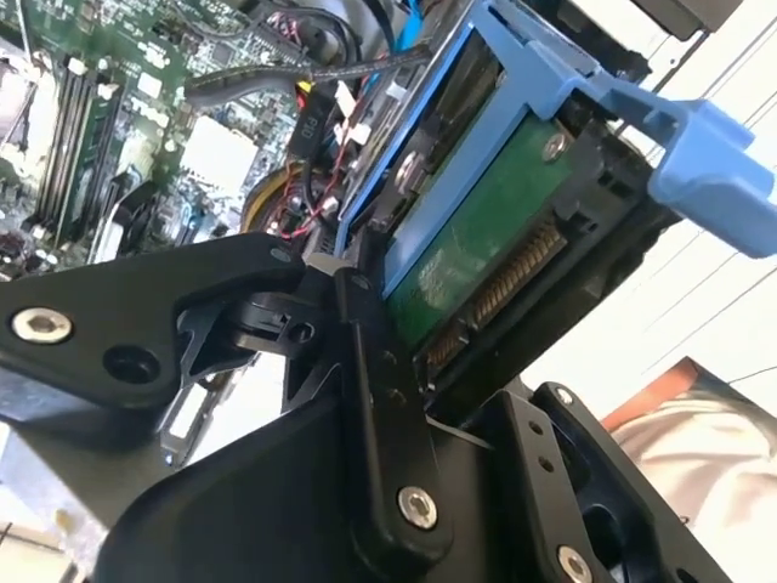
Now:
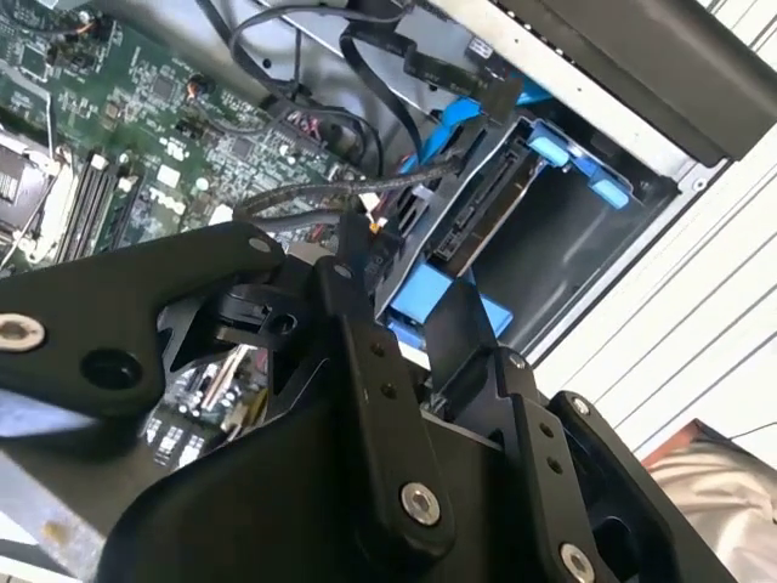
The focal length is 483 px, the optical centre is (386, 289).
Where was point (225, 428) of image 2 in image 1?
hidden
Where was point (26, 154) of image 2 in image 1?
[5, 59]
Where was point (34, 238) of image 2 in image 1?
[22, 150]
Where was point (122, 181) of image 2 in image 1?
[101, 88]
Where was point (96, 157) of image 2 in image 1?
[73, 61]
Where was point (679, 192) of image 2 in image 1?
[649, 70]
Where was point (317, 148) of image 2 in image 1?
[298, 55]
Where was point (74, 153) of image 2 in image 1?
[54, 58]
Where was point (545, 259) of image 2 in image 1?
hidden
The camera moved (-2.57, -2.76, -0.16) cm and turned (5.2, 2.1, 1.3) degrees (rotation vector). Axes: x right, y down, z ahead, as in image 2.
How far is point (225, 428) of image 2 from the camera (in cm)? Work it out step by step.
Same point in image 1: hidden, so can't triangulate
Depth by eye: about 43.4 cm
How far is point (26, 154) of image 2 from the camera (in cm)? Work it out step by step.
Same point in image 1: (5, 59)
Lens distortion: small
With the camera's turn undone = (5, 59) rotated by (-5.2, -2.1, -1.3) degrees = (-14, 113)
Disparity in y = 113 - 154 = -41 px
Pixels from centre = 113 - 289 = -176 px
Depth = (focal length * move down - pixels from centre * move ahead) / disparity = (483 * (-2.76) - (-176) * (-0.16)) / (-41) = (-1333.08 - 28.16) / (-41) = -1361.24 / (-41) = 33.2 cm
